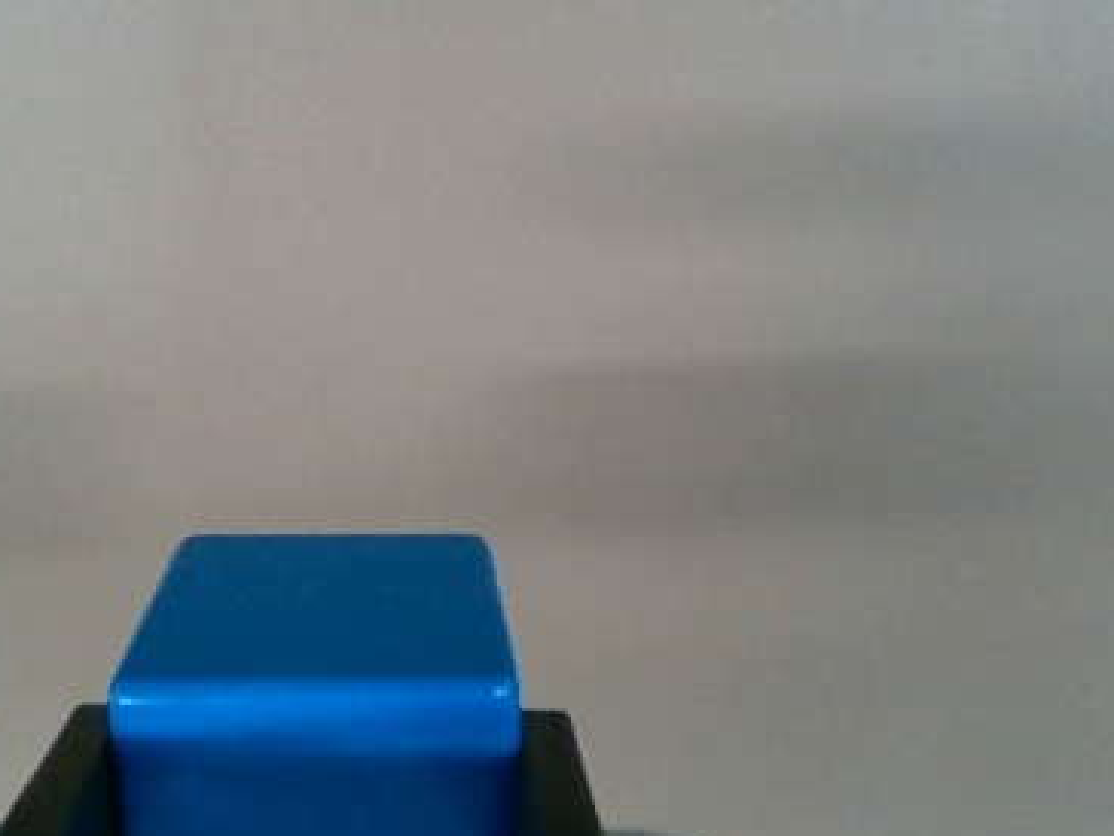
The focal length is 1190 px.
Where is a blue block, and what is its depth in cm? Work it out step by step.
Pixel: (315, 706)
Edges: (120, 787), (514, 787)
Size in pixels = 514 - 120 = 394 px
Physical size ≈ 4.7 cm
Depth = focal length * physical size / size in pixels = 1190 * 4.7 / 394 = 14.2 cm
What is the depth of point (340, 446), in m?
0.394
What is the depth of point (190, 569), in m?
0.172
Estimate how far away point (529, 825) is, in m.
0.131
